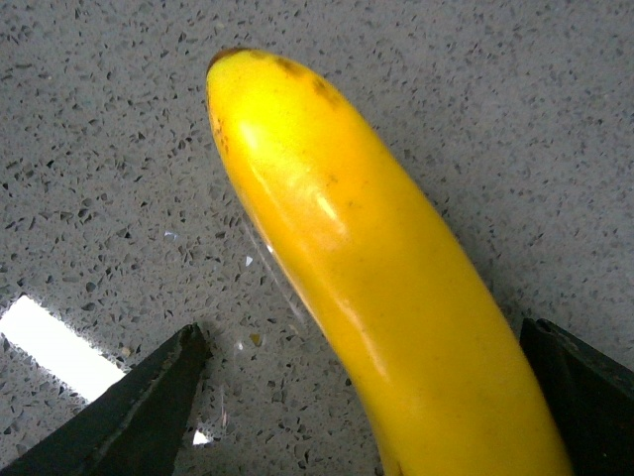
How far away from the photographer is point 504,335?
3.09 inches

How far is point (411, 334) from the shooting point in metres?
0.074

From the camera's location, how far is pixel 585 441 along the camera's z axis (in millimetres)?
80

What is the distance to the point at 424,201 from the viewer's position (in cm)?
8.4

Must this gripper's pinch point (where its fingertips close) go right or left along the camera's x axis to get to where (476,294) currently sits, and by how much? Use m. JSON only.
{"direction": "right", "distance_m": 0.024}

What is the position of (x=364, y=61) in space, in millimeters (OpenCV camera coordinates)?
(15, -59, 128)

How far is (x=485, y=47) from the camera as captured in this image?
13.6cm

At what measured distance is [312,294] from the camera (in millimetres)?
83

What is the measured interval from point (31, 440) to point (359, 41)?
14.6cm

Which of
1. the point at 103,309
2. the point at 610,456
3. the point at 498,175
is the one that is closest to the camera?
the point at 610,456

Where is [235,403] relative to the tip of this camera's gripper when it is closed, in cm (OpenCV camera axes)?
(-2.9, 2.0, 0.3)

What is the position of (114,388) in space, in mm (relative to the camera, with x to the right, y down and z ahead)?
(-41, 29, 78)

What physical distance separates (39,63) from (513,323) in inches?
6.32

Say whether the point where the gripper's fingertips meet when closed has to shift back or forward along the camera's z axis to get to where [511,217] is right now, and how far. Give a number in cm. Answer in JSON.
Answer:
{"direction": "forward", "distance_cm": 2.4}

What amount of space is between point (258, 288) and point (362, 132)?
5.1cm

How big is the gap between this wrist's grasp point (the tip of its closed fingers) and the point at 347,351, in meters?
0.020

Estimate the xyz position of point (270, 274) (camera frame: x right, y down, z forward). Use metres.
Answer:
(-0.013, 0.009, 0.111)

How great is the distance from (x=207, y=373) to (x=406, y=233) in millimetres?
64

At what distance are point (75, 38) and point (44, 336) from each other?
8.7cm

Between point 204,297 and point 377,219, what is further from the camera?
point 204,297

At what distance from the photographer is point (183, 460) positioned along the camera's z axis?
0.099 meters

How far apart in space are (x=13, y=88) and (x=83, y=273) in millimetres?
59

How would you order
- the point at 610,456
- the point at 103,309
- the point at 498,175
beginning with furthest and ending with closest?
the point at 498,175
the point at 103,309
the point at 610,456

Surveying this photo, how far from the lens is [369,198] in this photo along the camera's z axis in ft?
0.259

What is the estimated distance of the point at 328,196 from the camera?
7.9cm

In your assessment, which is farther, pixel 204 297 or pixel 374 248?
pixel 204 297
